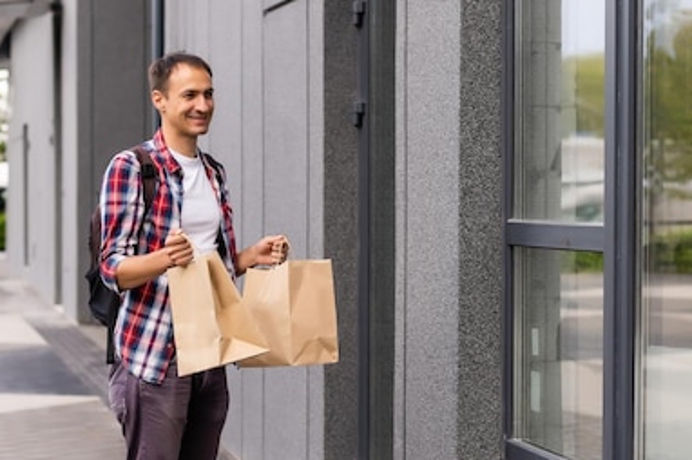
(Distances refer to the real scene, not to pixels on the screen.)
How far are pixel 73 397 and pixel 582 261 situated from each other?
30.9 feet

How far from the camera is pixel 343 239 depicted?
793cm

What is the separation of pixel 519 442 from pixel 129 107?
53.0ft

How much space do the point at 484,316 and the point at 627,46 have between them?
1.29m

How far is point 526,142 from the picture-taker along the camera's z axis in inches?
222

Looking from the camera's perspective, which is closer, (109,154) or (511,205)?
(511,205)

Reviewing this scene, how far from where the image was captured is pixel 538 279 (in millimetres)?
5497

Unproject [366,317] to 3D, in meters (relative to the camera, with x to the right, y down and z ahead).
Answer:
(0.10, 0.40, 7.77)

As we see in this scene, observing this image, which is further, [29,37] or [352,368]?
[29,37]

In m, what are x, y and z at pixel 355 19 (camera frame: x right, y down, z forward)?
(0.05, -0.96, 7.74)

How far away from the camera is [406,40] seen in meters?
6.37

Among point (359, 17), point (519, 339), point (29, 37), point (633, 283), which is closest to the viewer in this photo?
point (633, 283)

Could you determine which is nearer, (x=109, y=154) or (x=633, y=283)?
(x=633, y=283)

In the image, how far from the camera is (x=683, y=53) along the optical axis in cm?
449

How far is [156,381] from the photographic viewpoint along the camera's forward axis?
535 centimetres

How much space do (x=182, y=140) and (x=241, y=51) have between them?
4597 mm

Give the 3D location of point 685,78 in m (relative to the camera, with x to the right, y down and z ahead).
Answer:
(0.90, -0.40, 4.47)

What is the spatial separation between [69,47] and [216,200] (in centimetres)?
1730

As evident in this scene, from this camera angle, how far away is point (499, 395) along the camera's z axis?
18.8 feet

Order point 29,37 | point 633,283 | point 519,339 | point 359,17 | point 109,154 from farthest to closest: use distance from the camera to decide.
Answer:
point 29,37 > point 109,154 > point 359,17 > point 519,339 > point 633,283

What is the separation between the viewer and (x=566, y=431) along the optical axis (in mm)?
5322

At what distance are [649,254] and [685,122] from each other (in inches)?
16.5

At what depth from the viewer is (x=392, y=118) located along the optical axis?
759 centimetres
